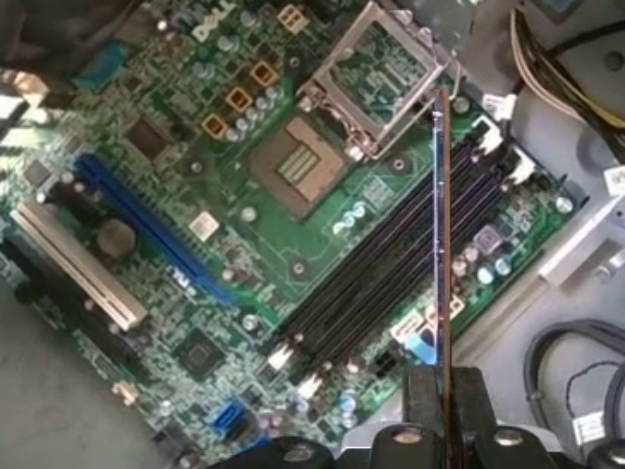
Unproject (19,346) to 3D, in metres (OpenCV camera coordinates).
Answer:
(-0.147, 0.056, 0.369)

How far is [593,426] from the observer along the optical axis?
1.129 feet

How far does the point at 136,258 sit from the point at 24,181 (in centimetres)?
7.4

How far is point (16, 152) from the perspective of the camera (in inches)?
15.05

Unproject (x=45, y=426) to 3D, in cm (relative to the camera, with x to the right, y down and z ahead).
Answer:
(-12.3, 8.9, 34.0)

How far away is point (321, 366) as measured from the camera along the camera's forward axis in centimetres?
35.4

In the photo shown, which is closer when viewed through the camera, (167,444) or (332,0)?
(332,0)

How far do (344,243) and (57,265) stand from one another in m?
0.155

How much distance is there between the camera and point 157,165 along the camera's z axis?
0.367m

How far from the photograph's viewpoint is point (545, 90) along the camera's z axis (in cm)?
32.3

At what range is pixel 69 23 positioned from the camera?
28.0 centimetres

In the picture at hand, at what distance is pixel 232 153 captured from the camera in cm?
35.8

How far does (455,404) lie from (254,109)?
237 mm

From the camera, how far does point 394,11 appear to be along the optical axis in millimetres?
308

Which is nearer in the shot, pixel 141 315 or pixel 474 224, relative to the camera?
pixel 474 224

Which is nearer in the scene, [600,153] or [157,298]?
[600,153]

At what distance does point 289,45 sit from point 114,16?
8.6cm
